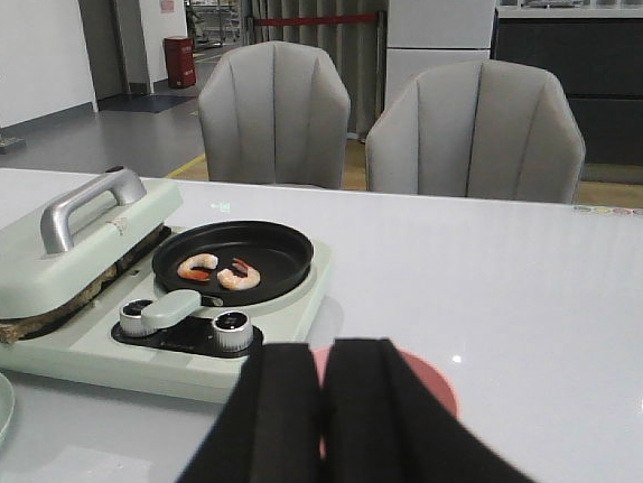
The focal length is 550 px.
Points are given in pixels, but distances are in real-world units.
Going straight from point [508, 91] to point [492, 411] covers 1012 millimetres.
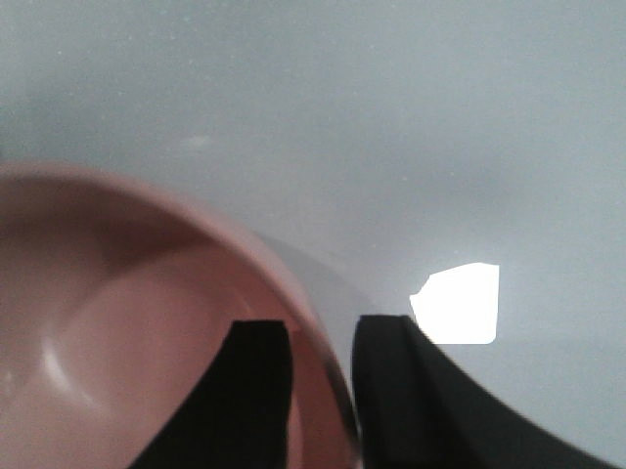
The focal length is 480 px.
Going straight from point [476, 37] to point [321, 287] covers 94 millimetres.
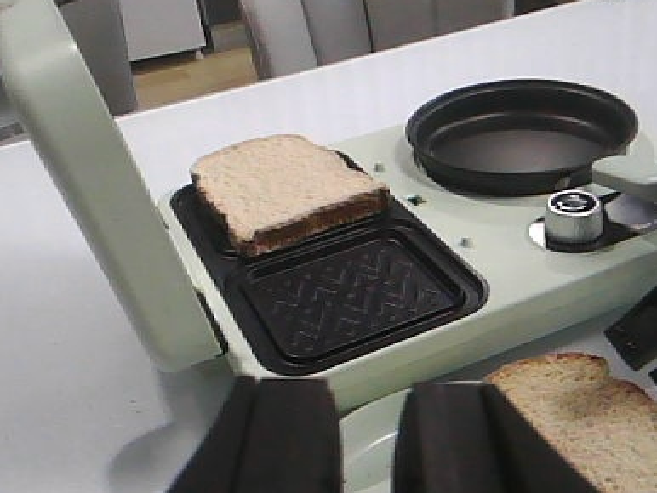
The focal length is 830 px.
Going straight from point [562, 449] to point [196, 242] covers 272 millimetres.
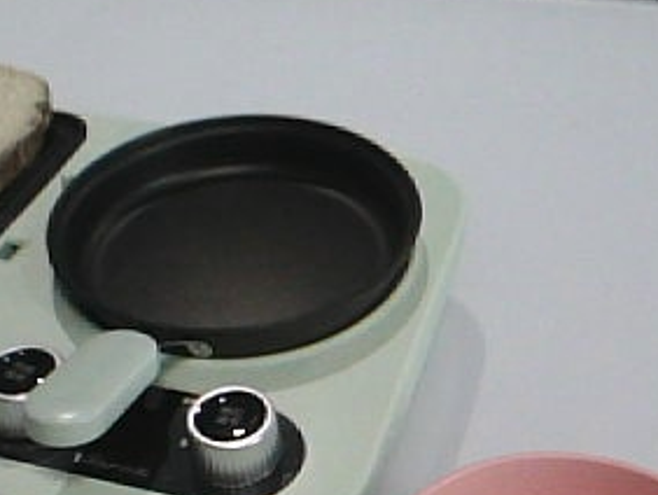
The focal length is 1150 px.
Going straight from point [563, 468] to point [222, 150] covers 246 millimetres.
